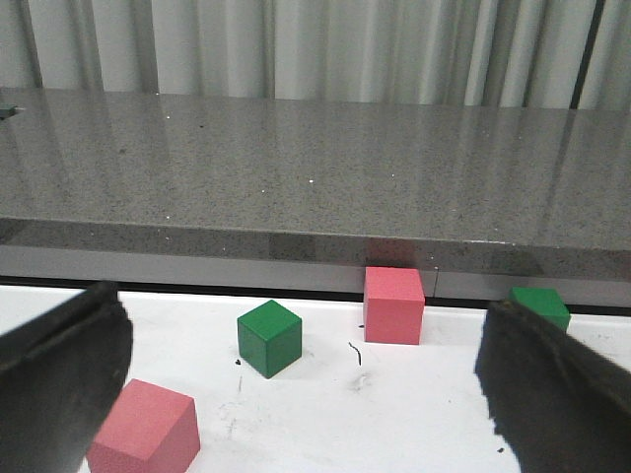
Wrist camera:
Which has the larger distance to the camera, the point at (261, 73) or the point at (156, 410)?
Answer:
The point at (261, 73) sits farther back.
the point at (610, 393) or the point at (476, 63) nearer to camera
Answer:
the point at (610, 393)
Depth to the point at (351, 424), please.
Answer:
That's 436 mm.
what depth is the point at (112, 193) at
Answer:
640 mm, roughly.
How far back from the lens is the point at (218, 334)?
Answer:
539 mm or so.
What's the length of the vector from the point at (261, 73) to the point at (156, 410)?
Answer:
I'd say 910 mm.
